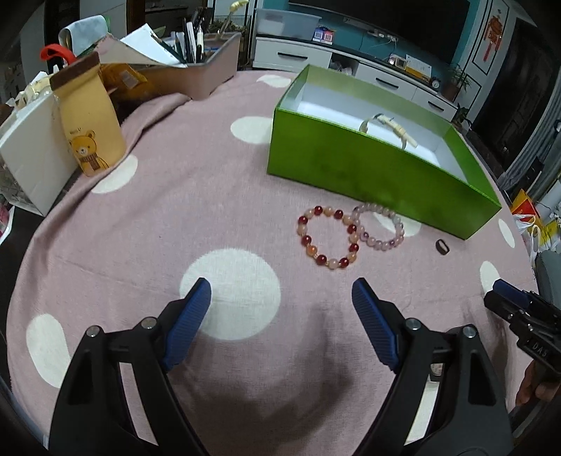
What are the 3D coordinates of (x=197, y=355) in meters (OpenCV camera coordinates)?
(-0.055, 0.088, 0.115)

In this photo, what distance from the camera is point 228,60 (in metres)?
0.321

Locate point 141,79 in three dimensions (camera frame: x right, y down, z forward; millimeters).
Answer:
(-210, -215, 221)

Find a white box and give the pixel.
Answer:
(32, 154)

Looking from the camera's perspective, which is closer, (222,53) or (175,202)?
(175,202)

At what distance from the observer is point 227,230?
17.2 centimetres

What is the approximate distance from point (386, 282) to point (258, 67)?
72.15 inches

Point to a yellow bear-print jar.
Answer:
[88, 115]

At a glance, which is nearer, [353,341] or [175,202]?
[353,341]

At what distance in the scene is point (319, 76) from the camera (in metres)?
0.286

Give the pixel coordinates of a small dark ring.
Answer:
(442, 246)

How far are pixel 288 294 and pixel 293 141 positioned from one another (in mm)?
125

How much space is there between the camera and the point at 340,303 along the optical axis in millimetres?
151

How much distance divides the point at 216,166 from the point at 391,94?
29.6cm

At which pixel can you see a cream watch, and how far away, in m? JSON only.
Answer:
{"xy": [392, 127], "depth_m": 0.218}

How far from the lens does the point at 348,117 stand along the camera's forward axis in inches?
12.64

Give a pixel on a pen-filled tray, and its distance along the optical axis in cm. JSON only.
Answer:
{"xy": [196, 71], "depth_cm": 25.5}

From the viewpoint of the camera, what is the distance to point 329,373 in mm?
119

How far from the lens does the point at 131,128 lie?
22.2 centimetres

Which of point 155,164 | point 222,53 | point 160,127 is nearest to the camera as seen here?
point 155,164

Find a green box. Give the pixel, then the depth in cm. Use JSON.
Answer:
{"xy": [372, 172], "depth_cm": 18.1}

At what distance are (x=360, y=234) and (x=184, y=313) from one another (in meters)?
0.159

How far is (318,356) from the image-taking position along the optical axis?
0.126 metres
